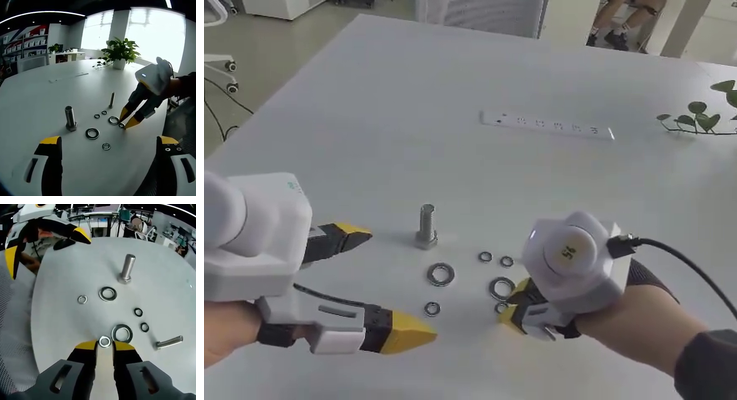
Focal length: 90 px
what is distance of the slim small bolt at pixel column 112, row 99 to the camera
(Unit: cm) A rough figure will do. 30 centimetres
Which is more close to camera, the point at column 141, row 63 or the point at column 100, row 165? The point at column 100, row 165
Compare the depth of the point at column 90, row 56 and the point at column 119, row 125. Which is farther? The point at column 90, row 56
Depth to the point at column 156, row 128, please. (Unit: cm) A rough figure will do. 24 centimetres
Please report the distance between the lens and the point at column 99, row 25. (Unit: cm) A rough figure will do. 273 centimetres
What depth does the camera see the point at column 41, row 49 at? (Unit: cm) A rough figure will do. 329 centimetres
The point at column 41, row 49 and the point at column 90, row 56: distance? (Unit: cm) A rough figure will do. 260 centimetres
